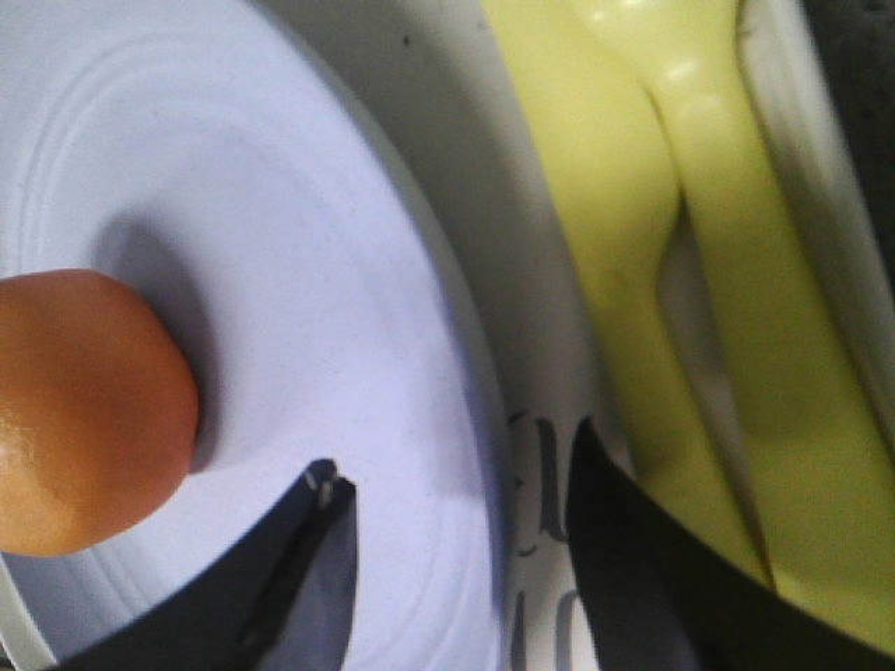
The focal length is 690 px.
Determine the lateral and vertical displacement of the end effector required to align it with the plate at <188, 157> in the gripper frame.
0.065 m to the left; 0.049 m up
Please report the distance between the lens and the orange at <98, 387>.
0.153 m
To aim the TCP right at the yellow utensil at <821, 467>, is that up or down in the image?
up
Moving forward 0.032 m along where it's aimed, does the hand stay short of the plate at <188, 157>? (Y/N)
Y
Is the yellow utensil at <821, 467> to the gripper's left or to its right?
right
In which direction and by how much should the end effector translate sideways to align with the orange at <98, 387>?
0.079 m to the left
